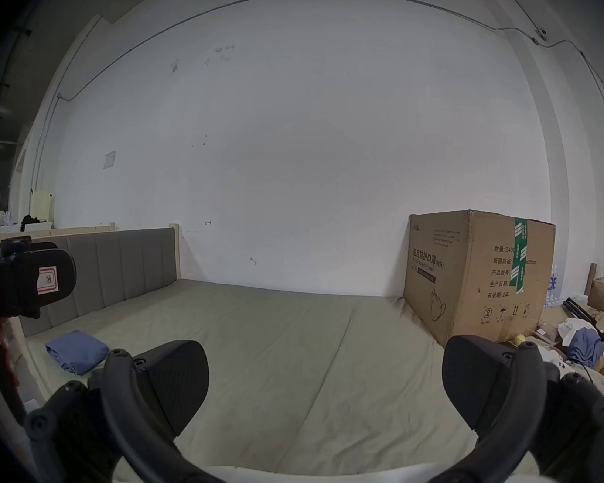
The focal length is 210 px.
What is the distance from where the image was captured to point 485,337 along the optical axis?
52.4cm

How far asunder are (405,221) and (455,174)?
0.483m

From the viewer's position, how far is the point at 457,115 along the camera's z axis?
100.0cm

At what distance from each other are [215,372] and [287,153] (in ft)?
3.794

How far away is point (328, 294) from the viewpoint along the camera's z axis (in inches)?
46.85

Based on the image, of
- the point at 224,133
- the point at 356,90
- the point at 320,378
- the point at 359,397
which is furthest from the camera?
the point at 224,133

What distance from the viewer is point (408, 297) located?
3.484 ft

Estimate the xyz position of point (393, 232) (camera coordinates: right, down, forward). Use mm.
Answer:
(534, -53, 1148)

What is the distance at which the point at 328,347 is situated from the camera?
644 mm

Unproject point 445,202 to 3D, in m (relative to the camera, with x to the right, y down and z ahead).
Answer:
(0.879, -0.246, 1.080)

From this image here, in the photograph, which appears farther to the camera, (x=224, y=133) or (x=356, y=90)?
(x=224, y=133)

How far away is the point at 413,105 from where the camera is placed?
3.448 ft

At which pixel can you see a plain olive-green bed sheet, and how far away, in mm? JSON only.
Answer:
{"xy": [294, 345], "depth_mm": 659}

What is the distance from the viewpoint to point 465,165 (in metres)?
1.032

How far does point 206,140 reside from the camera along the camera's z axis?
1267 millimetres

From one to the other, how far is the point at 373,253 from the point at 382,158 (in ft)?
1.868

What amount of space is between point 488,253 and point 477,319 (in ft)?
0.797

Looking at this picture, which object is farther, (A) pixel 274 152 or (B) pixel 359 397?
(A) pixel 274 152

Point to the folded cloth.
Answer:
[77,352]
